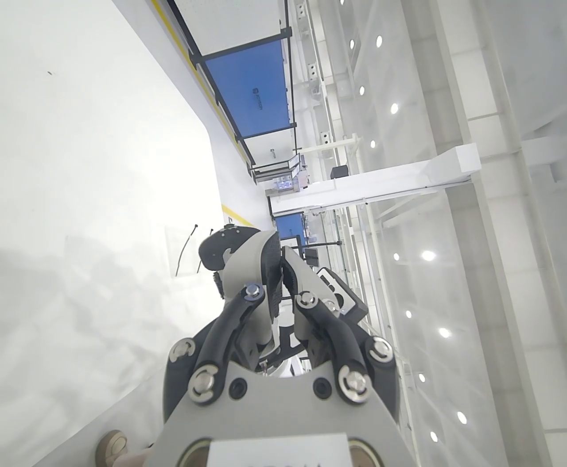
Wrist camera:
<question>From the camera, how far is the spot at (401,248)? Roughly is fine.</question>
<answer>15ft</answer>
<question>Depth of the spot at (468,53) from the viewer? Roughly is fine.</question>
<answer>8ft</answer>
<question>How far from the camera would you say the spot at (295,165) is? Roughly is fine.</question>
<answer>13ft</answer>
<question>How far is the spot at (424,102) from me, looking through this camera? Roughly is fine.</question>
<answer>11ft</answer>
<question>How far from the camera would you say the spot at (451,348) is? Roughly is fine.</question>
<answer>12ft</answer>
